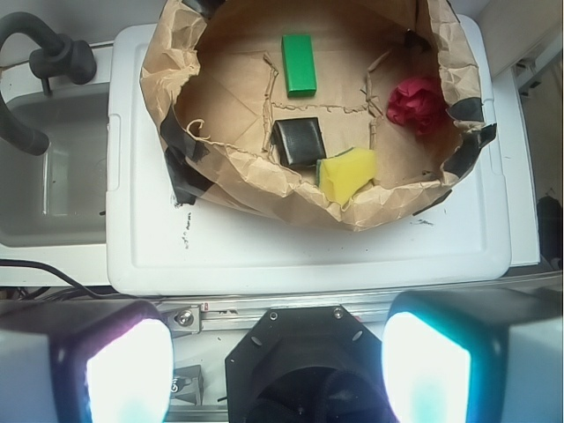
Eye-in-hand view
Need depth of the spot at pixel (x=298, y=299) from the camera. Tell me briefly. Around 11.3 in.
Camera distance of the spot at pixel (x=34, y=188)? Tell me briefly. 12.5 in or so.
How far is it from the spot at pixel (x=360, y=148) over to the spot at pixel (x=140, y=199)? Tell me briefly. approx 8.8 in
what depth is the spot at pixel (x=107, y=44) at
Answer in a sentence. It's 12.6 in away.
Estimate the distance between the camera and the spot at pixel (x=248, y=285). Tell me briefly. Close to 11.2 in.
